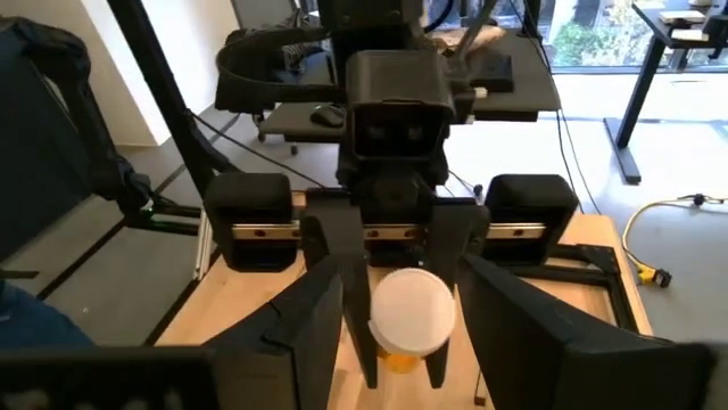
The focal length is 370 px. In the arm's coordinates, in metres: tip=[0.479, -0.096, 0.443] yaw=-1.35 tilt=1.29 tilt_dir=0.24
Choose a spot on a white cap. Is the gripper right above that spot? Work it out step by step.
White cap: pixel (413, 302)
Going straight down, the gripper lands at: (407, 286)
Error right in the image: about 0.002 m
Error up in the image: about -0.005 m
Image right, in the arm's axes = (cos(yaw), sin(yaw)) = (cos(-1.35), sin(-1.35)) = (0.219, -0.976)
Image up, in the arm's axes = (-sin(yaw), cos(yaw)) = (0.976, 0.219)
Move = error right * image right + error up * image up = 0.002 * (0.219, -0.976) + (-0.005) * (0.976, 0.219) = (-0.004, -0.003) m
Goal = tip + move = (0.479, -0.096) + (-0.004, -0.003) = (0.475, -0.099) m
Length of the move = sqrt((-0.004)^2 + (-0.003)^2) = 0.005 m
Lined up (within 0.02 m)? 0.005 < 0.02, so yes
